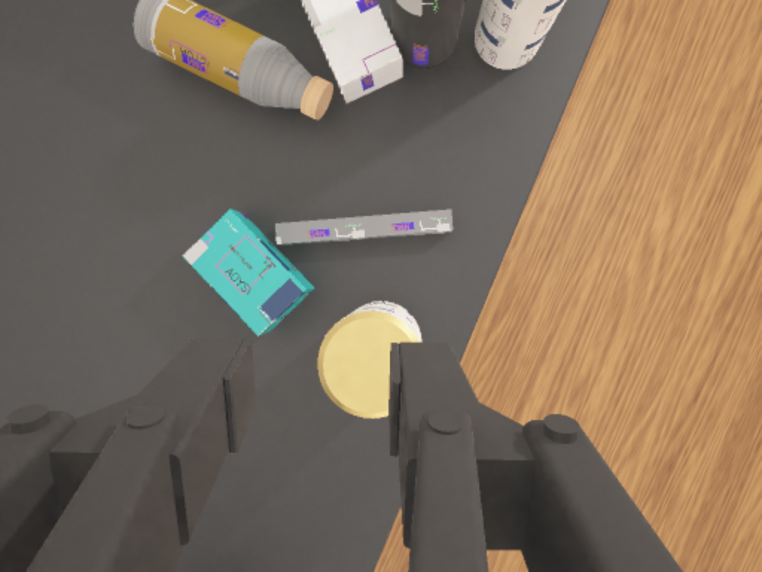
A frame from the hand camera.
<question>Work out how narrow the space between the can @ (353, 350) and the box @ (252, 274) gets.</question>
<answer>3.8 centimetres</answer>
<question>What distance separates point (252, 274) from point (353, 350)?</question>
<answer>13.0 centimetres</answer>
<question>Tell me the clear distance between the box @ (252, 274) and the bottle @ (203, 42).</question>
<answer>8.6 centimetres</answer>
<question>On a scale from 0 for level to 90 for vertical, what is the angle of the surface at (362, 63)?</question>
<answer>0°</answer>
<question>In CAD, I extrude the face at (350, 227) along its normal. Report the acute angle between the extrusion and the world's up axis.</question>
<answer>0°</answer>
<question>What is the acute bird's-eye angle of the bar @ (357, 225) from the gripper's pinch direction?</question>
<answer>5°</answer>
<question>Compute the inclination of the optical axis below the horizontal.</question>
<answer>87°</answer>
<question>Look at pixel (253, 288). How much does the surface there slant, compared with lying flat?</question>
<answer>0°</answer>
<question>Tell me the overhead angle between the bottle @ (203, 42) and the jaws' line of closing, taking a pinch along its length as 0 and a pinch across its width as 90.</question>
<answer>25°</answer>
